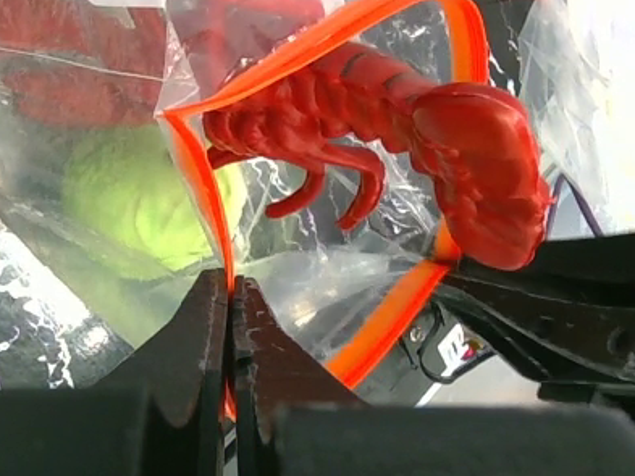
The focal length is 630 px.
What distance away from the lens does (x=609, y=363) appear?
0.709 ft

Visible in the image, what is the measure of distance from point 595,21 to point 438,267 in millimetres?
412

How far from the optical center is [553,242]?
25.5 centimetres

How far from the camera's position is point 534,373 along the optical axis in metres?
0.28

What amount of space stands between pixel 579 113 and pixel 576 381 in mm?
378

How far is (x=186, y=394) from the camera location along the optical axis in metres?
0.07

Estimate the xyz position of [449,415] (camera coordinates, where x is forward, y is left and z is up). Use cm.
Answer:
(3.6, -0.7, -1.0)

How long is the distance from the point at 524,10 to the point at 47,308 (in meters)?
0.52

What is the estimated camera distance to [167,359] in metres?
0.09

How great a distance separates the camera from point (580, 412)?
3.7 cm

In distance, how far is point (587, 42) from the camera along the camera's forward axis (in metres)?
0.55

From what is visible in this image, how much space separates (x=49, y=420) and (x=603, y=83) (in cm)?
57.3

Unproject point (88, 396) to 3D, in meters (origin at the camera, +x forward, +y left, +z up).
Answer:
(0.034, 0.013, -0.009)

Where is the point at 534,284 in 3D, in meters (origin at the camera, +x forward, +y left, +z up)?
(0.255, -0.082, -0.018)

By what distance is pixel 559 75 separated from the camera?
56.2cm

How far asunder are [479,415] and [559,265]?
0.23 m

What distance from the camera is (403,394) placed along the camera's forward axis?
59.6 centimetres

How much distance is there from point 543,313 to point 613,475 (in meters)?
0.22
